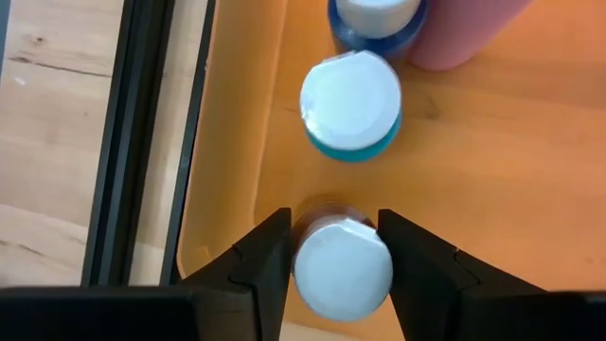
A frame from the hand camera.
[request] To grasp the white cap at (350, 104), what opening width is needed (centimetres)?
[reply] 2.6 centimetres wide.
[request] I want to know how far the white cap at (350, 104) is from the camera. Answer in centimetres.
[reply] Around 7.9 centimetres.
